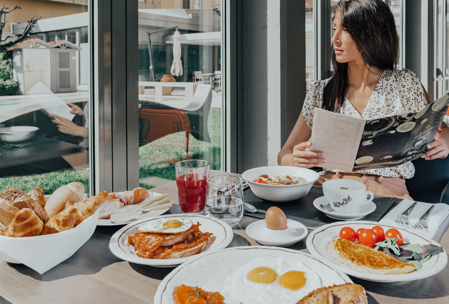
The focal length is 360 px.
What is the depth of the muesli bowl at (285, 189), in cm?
117.2
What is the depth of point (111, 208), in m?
1.024
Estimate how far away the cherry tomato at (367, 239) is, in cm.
83.3
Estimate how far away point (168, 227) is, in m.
0.841
